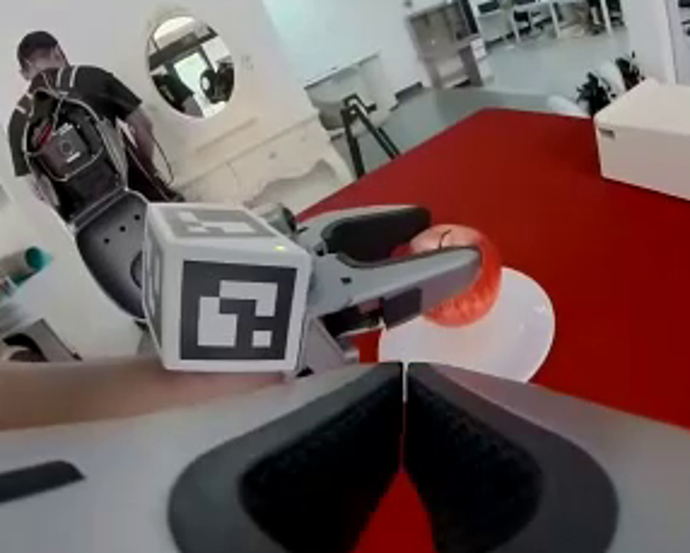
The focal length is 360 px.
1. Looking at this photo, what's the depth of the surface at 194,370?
It's 7.0 inches away.
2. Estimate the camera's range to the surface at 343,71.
Roughly 159.5 inches.
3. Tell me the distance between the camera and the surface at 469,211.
About 17.6 inches from the camera.
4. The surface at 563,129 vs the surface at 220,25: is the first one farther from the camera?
nope
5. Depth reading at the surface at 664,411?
Somewhere near 6.9 inches.
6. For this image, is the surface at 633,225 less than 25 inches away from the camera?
yep
